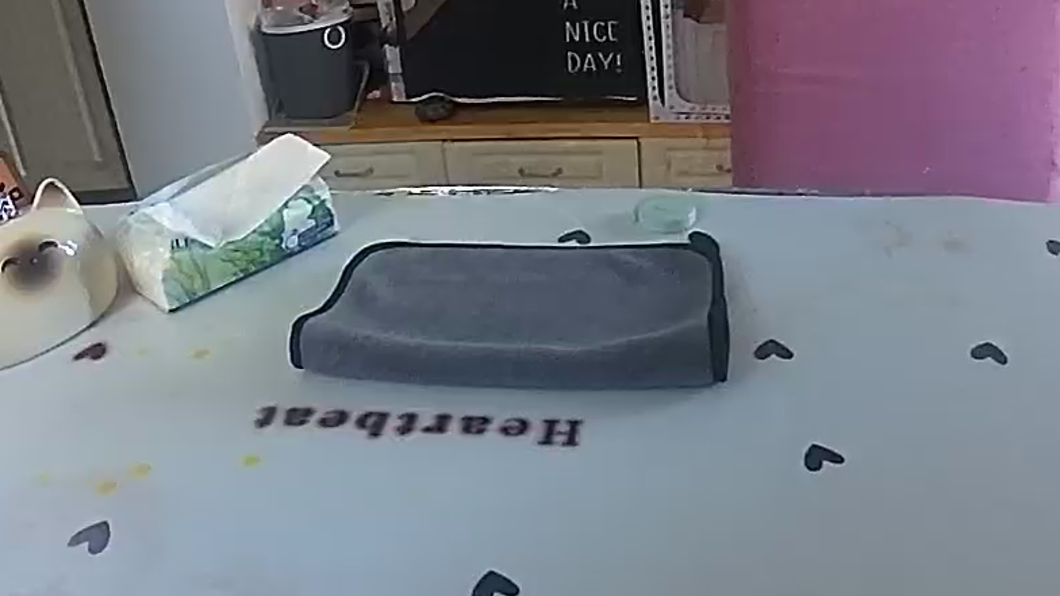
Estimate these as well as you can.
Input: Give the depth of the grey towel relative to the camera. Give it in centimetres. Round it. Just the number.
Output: 74
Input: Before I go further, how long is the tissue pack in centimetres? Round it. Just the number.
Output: 18
